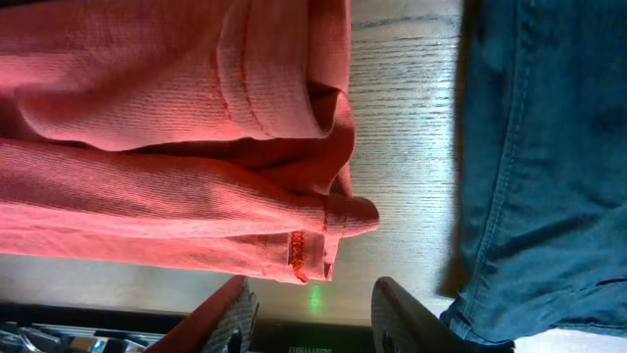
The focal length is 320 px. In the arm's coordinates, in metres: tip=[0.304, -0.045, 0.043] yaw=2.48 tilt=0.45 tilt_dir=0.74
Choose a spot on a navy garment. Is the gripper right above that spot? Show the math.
Navy garment: at (545, 173)
Spot straight below the gripper: (315, 230)
Error right in the picture ~ 0.063 m
Error up in the picture ~ 0.029 m
Picture right, in the arm's axes = (cos(yaw), sin(yaw)) = (cos(2.48), sin(2.48)) = (-0.789, 0.614)
Picture up, in the arm's axes = (-sin(yaw), cos(yaw)) = (-0.614, -0.789)
Move = error right * picture right + error up * picture up = 0.063 * (-0.789, 0.614) + 0.029 * (-0.614, -0.789) = (-0.068, 0.016) m
New position = tip + move = (0.304, -0.045) + (-0.068, 0.016) = (0.236, -0.029) m
Length of the move = sqrt((-0.068)**2 + 0.016**2) = 0.070 m
Lined up (within 0.02 m)? 0.070 >= 0.02, so no
